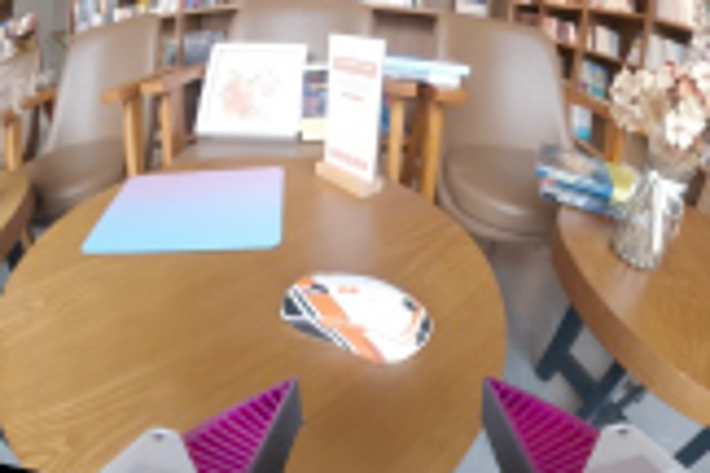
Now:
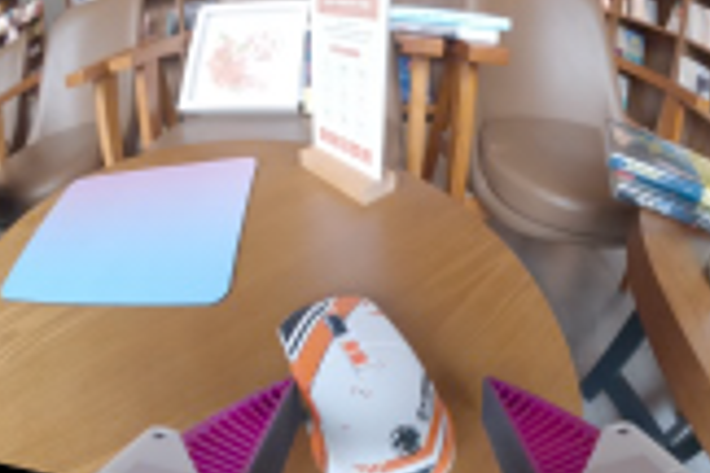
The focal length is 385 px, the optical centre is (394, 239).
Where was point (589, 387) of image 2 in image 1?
[545, 367]
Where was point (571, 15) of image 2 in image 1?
[528, 57]
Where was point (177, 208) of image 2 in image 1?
[231, 196]
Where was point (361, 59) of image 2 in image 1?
[363, 102]
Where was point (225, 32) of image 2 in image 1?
[235, 68]
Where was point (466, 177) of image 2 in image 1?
[434, 193]
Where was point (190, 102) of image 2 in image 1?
[205, 126]
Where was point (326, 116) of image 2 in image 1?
[335, 140]
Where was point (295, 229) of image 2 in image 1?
[318, 211]
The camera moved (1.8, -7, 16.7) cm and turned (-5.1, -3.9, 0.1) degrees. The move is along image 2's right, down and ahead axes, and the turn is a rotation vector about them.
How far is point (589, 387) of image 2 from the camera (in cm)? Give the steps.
In image 1: (545, 367)
Lens distortion: too large to triangulate
Depth ≈ 69.7 cm
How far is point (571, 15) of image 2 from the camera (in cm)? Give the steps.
In image 1: (528, 57)
Lens distortion: too large to triangulate
Depth ≈ 80.9 cm
